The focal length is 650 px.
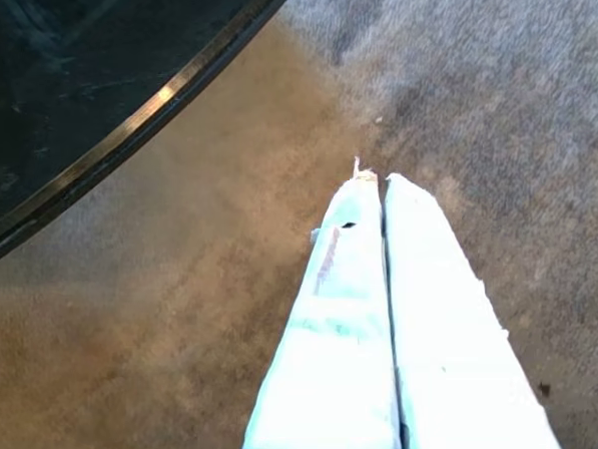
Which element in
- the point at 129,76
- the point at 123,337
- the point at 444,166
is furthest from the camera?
the point at 444,166

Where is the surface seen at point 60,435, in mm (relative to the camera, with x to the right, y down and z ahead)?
(-223, 197, 608)

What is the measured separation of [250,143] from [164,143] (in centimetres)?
8.7

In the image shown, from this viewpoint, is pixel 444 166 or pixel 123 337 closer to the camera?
pixel 123 337

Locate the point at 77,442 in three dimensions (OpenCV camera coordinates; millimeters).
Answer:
(-207, 204, 608)

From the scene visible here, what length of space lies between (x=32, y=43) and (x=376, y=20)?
54.5cm

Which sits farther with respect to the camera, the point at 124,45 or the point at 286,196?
the point at 286,196

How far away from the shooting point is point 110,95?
21.0 cm

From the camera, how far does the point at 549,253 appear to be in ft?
2.193

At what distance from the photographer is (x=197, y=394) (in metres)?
0.622

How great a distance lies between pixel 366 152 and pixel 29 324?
1.220ft

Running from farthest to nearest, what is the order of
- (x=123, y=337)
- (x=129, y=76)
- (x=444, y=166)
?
(x=444, y=166) > (x=123, y=337) > (x=129, y=76)

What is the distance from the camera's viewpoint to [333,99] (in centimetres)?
68.5

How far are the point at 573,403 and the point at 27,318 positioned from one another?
0.544m

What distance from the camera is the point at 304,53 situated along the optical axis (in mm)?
693

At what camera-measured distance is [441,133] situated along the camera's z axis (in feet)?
2.247

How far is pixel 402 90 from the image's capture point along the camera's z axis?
69.1cm

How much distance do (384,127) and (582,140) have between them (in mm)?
218

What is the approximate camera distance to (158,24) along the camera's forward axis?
21.5 centimetres

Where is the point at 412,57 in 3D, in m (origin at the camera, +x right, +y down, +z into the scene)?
(0.122, -0.179, 0.699)

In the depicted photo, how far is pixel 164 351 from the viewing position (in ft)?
2.058

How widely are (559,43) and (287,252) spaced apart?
1.253 feet

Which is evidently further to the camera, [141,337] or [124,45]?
[141,337]
